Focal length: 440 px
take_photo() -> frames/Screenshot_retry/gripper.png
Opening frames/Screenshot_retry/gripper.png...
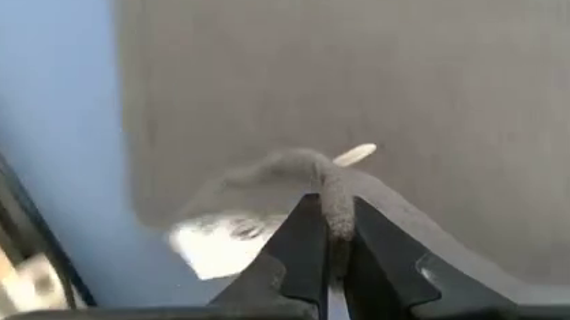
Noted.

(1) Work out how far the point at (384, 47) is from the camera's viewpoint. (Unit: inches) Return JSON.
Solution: {"answer_in": 10.2}
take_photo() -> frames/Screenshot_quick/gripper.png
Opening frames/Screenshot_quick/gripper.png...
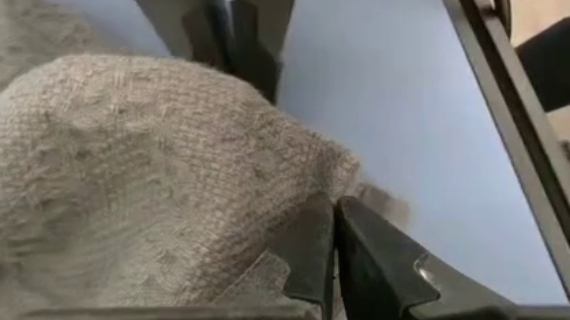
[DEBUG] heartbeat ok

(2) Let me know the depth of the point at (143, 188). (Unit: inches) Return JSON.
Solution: {"answer_in": 4.1}
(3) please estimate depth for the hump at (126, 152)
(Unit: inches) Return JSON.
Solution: {"answer_in": 4.0}
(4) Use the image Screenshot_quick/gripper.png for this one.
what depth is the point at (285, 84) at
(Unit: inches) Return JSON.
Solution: {"answer_in": 6.0}
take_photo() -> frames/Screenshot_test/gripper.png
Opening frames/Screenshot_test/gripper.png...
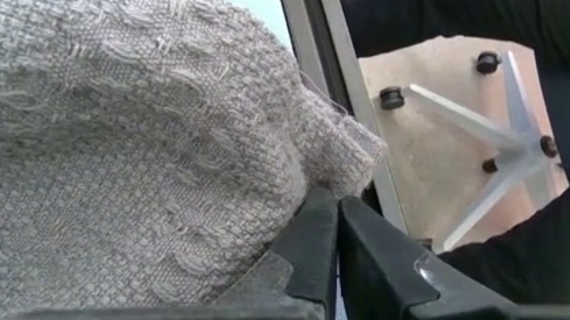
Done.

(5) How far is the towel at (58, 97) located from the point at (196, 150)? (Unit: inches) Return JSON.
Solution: {"answer_in": 1.2}
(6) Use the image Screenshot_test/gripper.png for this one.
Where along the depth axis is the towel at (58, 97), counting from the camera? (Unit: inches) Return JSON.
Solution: {"answer_in": 3.6}
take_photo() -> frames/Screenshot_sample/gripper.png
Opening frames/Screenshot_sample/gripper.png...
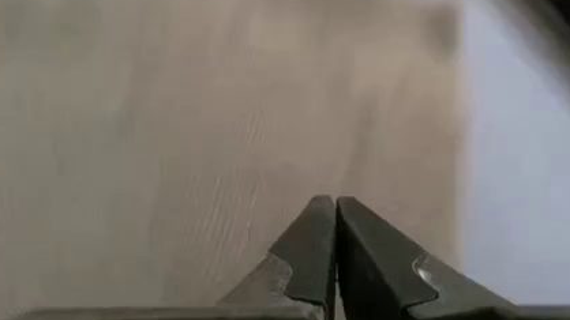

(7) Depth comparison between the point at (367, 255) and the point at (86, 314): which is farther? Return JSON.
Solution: {"answer": "point at (367, 255)"}
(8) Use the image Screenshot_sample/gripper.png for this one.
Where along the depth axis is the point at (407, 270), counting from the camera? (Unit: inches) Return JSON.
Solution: {"answer_in": 2.7}
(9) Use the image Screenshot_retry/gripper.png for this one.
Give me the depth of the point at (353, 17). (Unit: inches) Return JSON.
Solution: {"answer_in": 10.3}
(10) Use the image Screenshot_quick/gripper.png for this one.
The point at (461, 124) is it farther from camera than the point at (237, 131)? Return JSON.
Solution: {"answer": true}
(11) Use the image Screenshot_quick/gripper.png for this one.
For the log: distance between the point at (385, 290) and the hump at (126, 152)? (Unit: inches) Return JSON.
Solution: {"answer_in": 2.6}
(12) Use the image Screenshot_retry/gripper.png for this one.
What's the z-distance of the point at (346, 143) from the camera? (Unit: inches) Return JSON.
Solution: {"answer_in": 10.1}
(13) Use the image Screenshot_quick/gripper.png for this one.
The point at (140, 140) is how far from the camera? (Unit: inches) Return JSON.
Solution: {"answer_in": 4.0}
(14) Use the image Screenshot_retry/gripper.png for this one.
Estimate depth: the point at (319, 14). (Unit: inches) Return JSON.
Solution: {"answer_in": 10.3}
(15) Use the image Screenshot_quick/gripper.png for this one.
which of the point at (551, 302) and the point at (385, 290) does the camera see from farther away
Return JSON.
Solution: {"answer": "point at (551, 302)"}
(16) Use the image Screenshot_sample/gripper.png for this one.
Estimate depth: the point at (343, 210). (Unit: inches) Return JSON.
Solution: {"answer_in": 3.8}
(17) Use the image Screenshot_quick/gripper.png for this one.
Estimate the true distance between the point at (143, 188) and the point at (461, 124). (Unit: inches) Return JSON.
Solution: {"answer_in": 4.1}
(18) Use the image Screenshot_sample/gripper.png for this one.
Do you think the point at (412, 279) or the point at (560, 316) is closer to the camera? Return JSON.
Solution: {"answer": "point at (560, 316)"}
